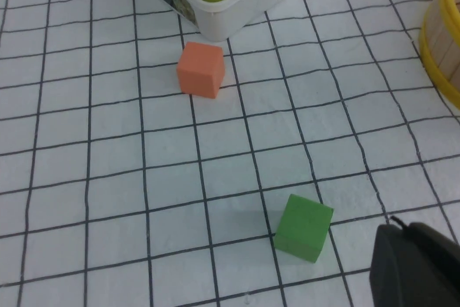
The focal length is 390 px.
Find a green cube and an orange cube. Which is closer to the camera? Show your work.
Green cube: pixel (301, 235), depth: about 28.3 cm
Orange cube: pixel (200, 69), depth: about 36.3 cm
Comparison: 28.3 < 36.3
Closer to the camera: green cube
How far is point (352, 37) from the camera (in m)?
0.431
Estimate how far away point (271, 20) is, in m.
0.445
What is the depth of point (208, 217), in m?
0.326
